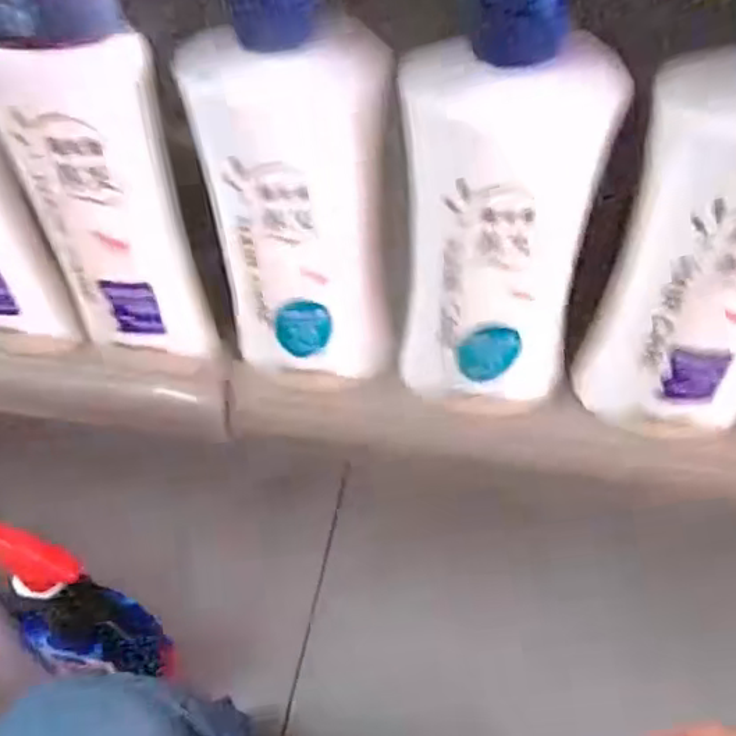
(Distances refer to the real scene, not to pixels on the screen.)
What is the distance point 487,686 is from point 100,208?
640 mm

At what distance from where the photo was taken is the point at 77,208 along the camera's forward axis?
38.7 centimetres

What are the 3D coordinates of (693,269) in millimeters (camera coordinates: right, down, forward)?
(137, -39, 340)

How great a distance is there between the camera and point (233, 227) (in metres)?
0.38

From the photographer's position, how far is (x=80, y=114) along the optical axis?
1.139 feet

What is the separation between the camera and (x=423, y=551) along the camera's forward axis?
2.720 feet

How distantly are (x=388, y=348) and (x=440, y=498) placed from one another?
0.43 metres

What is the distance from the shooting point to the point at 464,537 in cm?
82.4

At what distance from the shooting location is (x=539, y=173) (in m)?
0.33

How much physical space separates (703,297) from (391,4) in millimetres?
177

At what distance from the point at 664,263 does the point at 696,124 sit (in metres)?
0.06

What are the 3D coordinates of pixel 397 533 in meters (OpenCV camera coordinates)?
(0.032, 0.184, 0.831)

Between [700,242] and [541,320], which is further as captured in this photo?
[541,320]

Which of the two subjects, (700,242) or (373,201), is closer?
(700,242)

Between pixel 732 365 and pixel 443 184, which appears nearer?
pixel 443 184

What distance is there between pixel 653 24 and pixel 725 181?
0.215 ft

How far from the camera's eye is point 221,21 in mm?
334

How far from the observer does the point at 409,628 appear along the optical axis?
81.8 cm

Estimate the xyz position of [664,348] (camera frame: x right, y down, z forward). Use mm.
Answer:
(140, -7, 376)

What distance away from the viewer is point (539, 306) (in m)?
0.38
